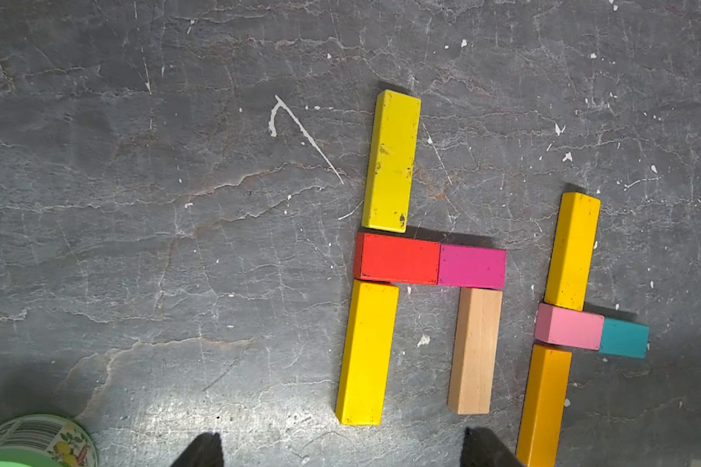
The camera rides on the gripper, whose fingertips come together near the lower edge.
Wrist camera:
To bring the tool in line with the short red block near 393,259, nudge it right.
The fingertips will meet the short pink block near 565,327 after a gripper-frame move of 183 millimetres to the right, 121 millimetres down and 195 millimetres forward.
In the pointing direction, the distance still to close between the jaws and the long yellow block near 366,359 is 140 millimetres.
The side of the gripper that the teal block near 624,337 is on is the right.
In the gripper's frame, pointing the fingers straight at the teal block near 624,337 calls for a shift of 248 millimetres to the right and 143 millimetres down.
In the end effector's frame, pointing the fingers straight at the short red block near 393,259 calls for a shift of 34 millimetres to the right and 46 millimetres down.
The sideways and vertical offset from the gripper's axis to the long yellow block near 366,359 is 15 millimetres to the right and 101 millimetres down.
